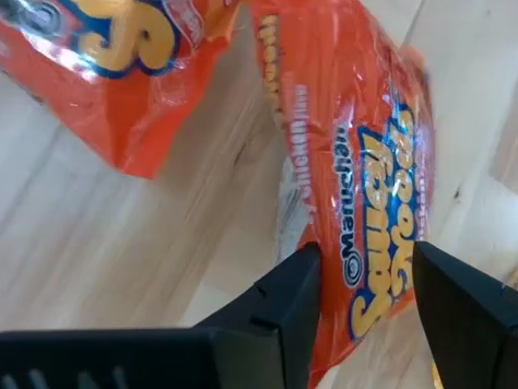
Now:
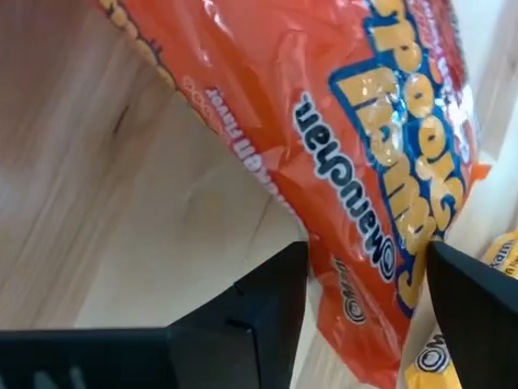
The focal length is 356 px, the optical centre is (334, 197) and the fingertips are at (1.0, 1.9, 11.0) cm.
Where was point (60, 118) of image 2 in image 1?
[209, 150]
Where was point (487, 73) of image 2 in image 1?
[508, 124]
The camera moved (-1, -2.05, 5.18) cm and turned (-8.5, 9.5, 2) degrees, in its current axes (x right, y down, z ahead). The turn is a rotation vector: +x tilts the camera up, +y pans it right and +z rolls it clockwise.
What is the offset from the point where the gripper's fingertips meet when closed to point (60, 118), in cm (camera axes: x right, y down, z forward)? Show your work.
In image 1: (209, 150)
Lens distortion: small
With the camera's turn undone = (209, 150) rotated by (8.5, -9.5, -2) degrees = (130, 95)
Parallax in x = 130 - 60 = 70 px
Pixels from centre = 130 - 334 = -204 px
Depth = (focal length * move right - pixels from centre * move ahead) / parallax = (356 * (-1) - (-204) * 5.18) / 70 = (-356 - (-1056.72)) / 70 = 700.72 / 70 = 10.0 cm
Right of the camera = (x - centre x) * depth / focal length = (60 - 334) * 10.0 / 356 = -7.7 cm
Down from the camera = (y - centre y) * depth / focal length = (118 - 197) * 10.0 / 356 = -2.2 cm
From the fingertips = (right, down, depth) - fingertips = (-7.7, -2.2, 10.0) - (1.0, 1.9, 11.0) = (-8.7, -4.1, -1.0) cm
Between the fingers? no
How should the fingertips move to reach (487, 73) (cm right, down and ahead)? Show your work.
In image 1: (508, 124)
Lens distortion: small
With the camera's turn undone = (508, 124) rotated by (8.5, -9.5, -2) degrees = (442, 68)
Parallax in x = 442 - 487 = -45 px
Pixels from centre = 442 - 334 = 108 px
Depth = (focal length * move right - pixels from centre * move ahead) / parallax = (356 * (-1) - 108 * 5.18) / (-45) = (-356 - 559.44) / (-45) = -915.44 / (-45) = 20.3 cm
Right of the camera ~ 8.9 cm
Down from the camera ~ -7.1 cm
From the fingertips = (right, down, depth) - fingertips = (8.9, -7.1, 20.3) - (1.0, 1.9, 11.0) = (7.9, -9.0, 9.3) cm
Between the fingers? no
